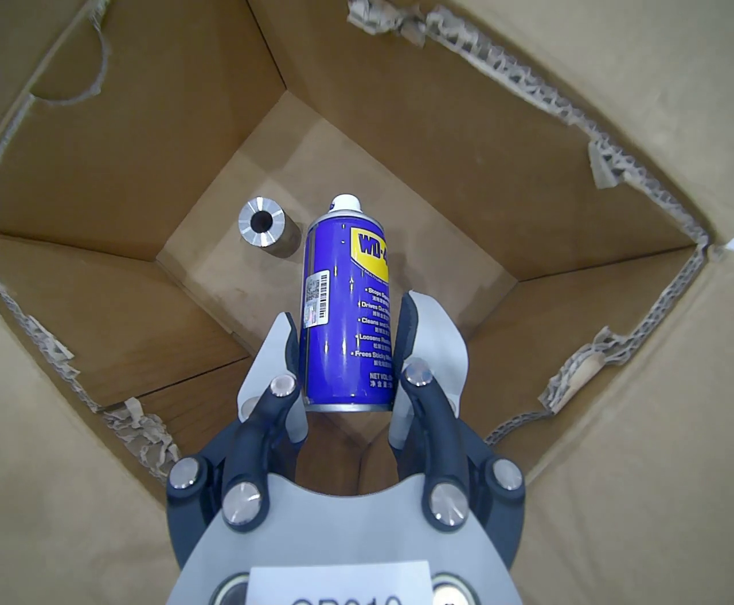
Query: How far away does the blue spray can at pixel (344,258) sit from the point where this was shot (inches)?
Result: 4.4 in, roughly.
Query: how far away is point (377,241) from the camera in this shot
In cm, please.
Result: I'd say 12.2 cm.
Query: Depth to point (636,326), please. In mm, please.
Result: Close to 101 mm.
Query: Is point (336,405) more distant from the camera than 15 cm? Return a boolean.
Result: False
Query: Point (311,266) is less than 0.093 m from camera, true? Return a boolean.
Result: False
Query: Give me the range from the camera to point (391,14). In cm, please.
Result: Somewhere near 10.9 cm.
